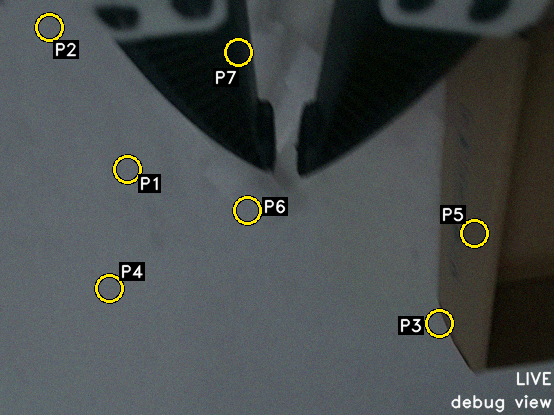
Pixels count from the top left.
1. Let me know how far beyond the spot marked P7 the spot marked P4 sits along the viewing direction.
Seen from the camera, the spot marked P4 lies further off than the spot marked P7 by about 15.7 cm.
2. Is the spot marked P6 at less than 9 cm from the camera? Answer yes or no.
No.
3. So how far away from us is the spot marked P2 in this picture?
The spot marked P2 is at a depth of 17.2 cm.
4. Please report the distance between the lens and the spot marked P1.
Measured from the camera, the spot marked P1 is 20.6 cm away.
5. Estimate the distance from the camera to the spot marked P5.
Measured from the camera, the spot marked P5 is 18.1 cm away.
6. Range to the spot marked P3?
The spot marked P3 appears at a camera distance of 27.0 cm.
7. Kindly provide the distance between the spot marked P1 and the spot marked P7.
From the spot marked P1 to the spot marked P7 it is 13.2 cm.
